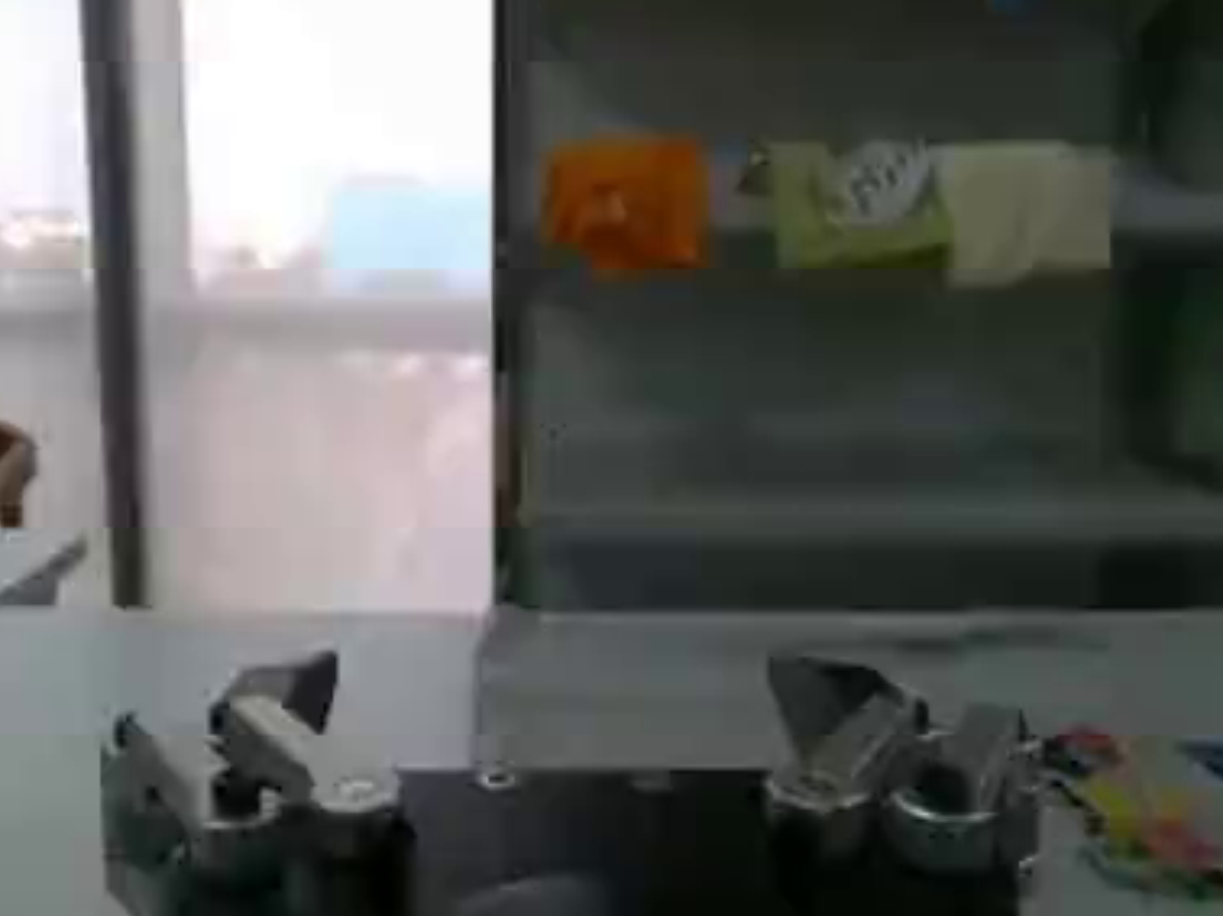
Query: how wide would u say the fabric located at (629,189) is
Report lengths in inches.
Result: ~7.1 in
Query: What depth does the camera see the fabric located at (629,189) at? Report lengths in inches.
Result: ~47.2 in
